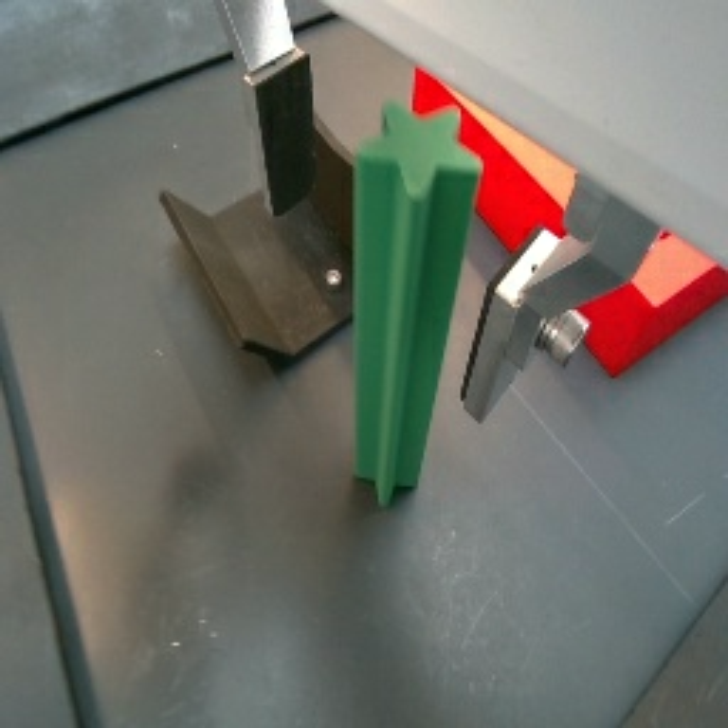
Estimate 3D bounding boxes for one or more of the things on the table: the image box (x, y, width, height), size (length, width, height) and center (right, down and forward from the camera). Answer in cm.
green star-shaped prism: [355, 105, 126, 398]; [3.1, 3.0, 15.0]; [1.2, 0.0, 18.3] cm

